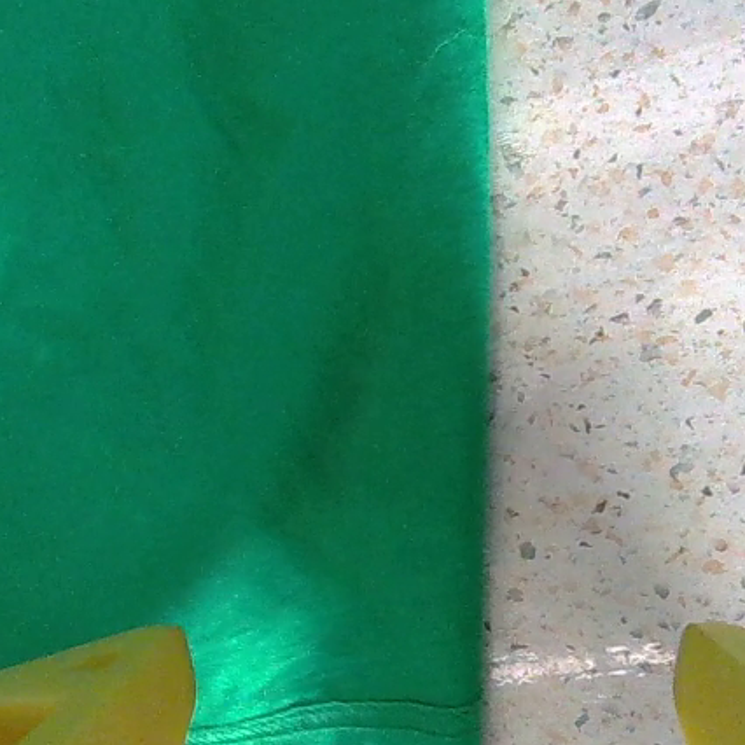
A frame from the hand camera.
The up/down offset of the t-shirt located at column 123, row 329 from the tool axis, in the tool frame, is 18mm up.
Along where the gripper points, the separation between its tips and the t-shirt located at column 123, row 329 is 82mm.
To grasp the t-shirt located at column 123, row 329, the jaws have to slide left.
